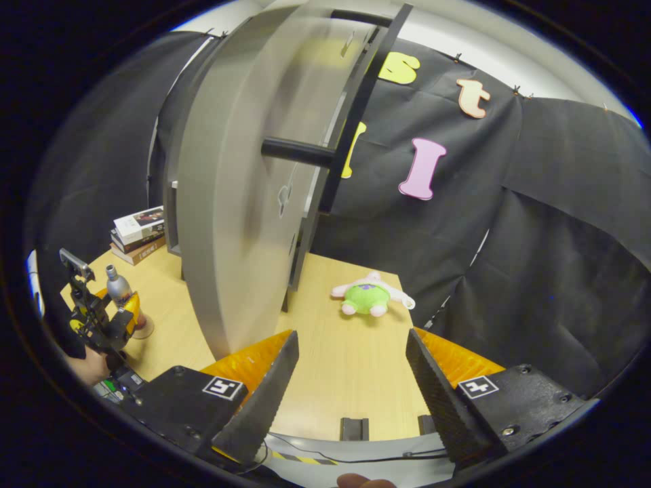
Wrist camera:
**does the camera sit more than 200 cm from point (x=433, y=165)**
No

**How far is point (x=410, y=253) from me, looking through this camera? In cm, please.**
98.5 cm

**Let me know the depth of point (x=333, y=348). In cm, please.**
47.3 cm

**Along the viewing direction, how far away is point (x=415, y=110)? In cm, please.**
74.3 cm

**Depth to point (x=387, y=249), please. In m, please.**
0.997 m

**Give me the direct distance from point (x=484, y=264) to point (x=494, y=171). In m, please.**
0.529 m

